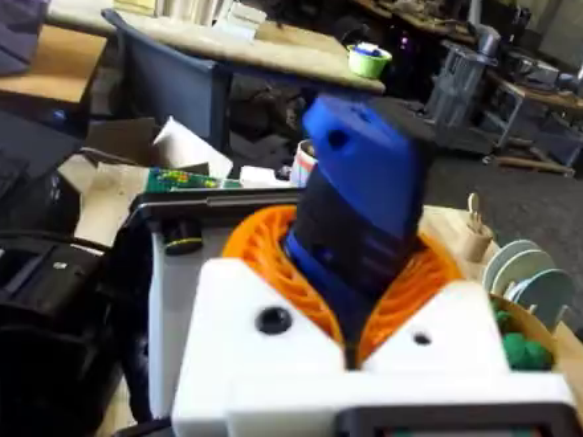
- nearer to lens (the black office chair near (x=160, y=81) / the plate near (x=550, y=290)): plate
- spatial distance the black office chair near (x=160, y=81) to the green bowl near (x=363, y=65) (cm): 111
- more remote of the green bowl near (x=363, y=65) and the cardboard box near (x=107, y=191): green bowl
